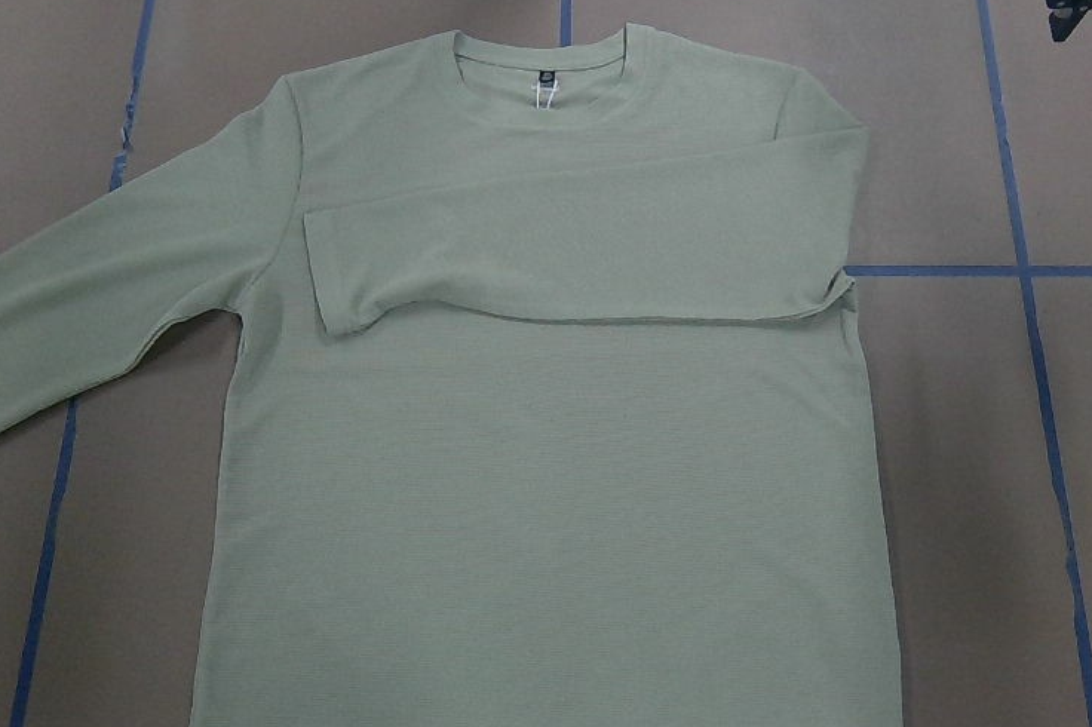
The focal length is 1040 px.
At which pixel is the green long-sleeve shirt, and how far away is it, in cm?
(537, 457), 83.4 cm
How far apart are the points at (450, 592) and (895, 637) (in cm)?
34.0
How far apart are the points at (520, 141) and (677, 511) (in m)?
0.365
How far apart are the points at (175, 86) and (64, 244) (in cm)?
18.0
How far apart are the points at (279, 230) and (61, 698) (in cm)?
40.8
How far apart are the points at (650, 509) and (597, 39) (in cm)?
45.6
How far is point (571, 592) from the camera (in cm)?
79.5
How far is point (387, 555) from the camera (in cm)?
80.3
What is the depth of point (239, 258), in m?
0.888
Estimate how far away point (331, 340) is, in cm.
86.7
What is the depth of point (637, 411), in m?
0.853
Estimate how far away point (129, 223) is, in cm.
90.1
